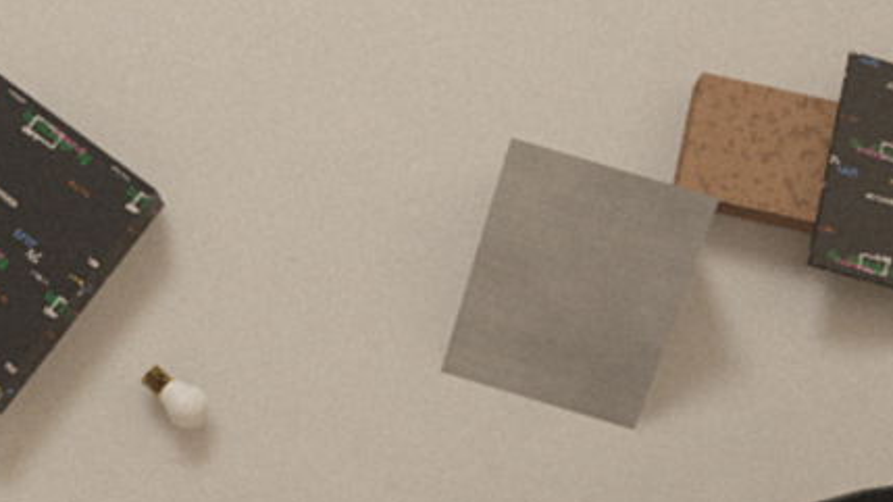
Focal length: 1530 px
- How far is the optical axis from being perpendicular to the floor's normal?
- Around 77°
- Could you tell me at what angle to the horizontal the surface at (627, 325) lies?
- Around 31°
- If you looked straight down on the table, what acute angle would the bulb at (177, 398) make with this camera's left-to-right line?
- Around 40°
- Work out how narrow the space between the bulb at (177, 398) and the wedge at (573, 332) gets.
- Around 4 in
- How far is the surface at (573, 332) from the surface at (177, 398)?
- Around 7 in
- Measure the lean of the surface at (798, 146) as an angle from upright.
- Around 90°
